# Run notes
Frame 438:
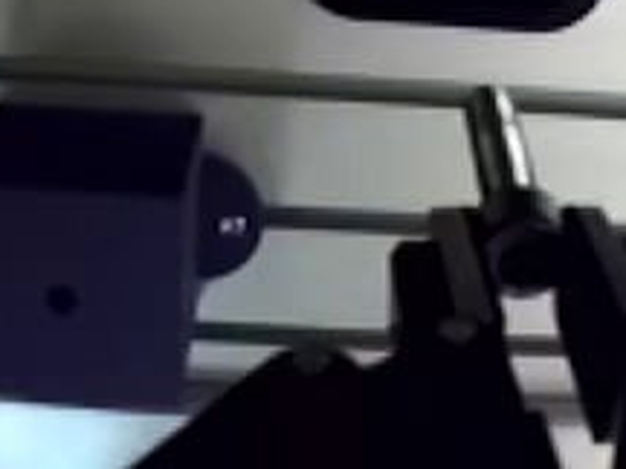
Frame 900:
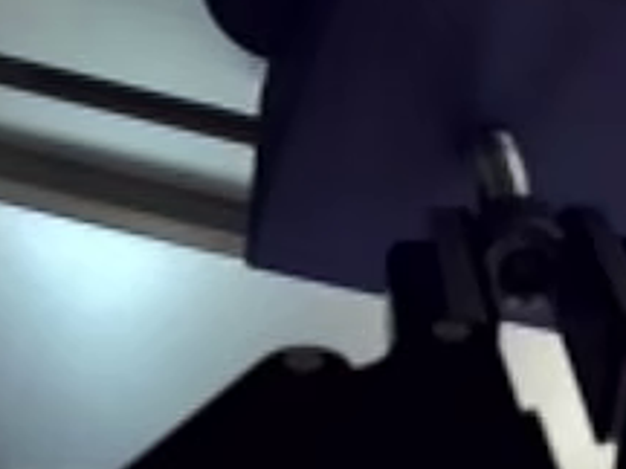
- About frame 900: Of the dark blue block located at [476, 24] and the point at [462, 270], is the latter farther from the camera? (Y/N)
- N
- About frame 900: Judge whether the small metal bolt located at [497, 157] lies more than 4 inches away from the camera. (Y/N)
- Y
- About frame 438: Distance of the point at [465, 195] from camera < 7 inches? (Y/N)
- N
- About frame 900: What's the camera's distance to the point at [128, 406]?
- 13.3 inches
